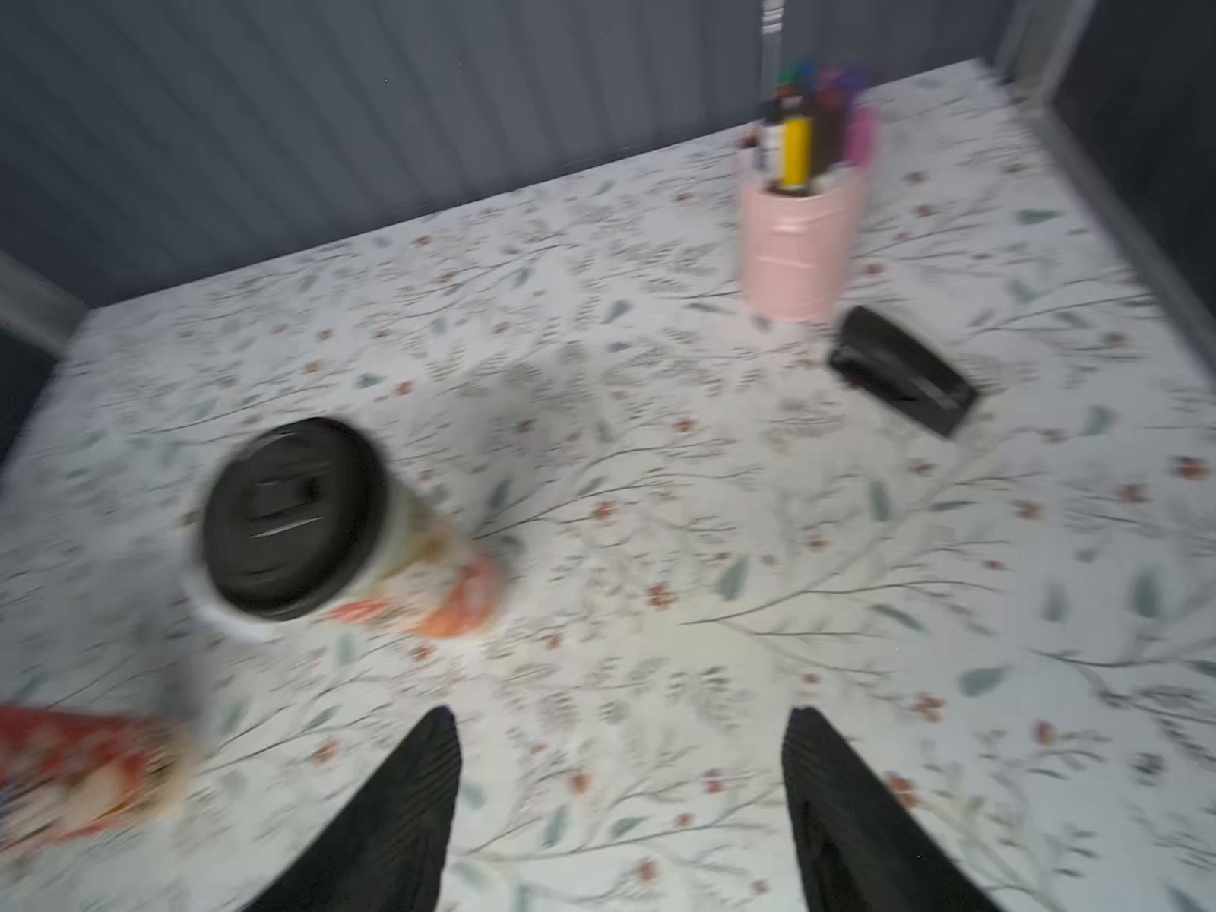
The width of the black stapler at <881, 359> is 4.5 centimetres.
Between the black stapler at <881, 359> and the black lid at <298, 495>, the greater distance from the camera belongs to the black stapler.
